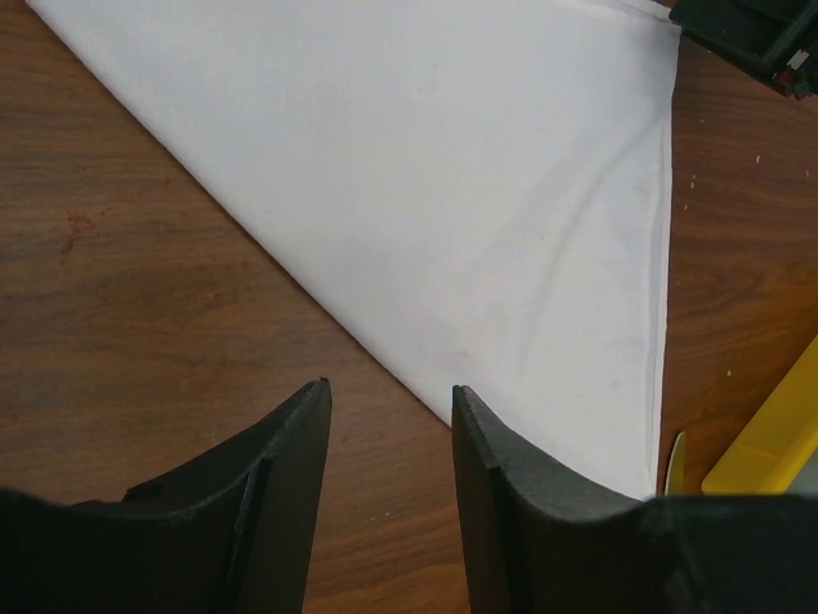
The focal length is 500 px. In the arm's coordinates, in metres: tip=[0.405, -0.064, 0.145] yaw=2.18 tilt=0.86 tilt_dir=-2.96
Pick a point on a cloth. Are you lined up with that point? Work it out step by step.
Cloth: pixel (450, 165)
Where the gripper would land if it went straight down: (291, 339)
Gap right in the image ~ 0.096 m
Gap up in the image ~ 0.100 m
Image right, in the arm's axes = (cos(yaw), sin(yaw)) = (cos(2.18), sin(2.18)) = (-0.572, 0.820)
Image up, in the arm's axes = (-sin(yaw), cos(yaw)) = (-0.820, -0.572)
Move = gap right * image right + gap up * image up = 0.096 * (-0.572, 0.820) + 0.100 * (-0.820, -0.572) = (-0.137, 0.022) m
Target = tip + move = (0.405, -0.064) + (-0.137, 0.022) = (0.268, -0.042) m
Length of the move = sqrt((-0.137)**2 + 0.022**2) = 0.139 m
Lined up (within 0.02 m)? 0.139 >= 0.02, so no
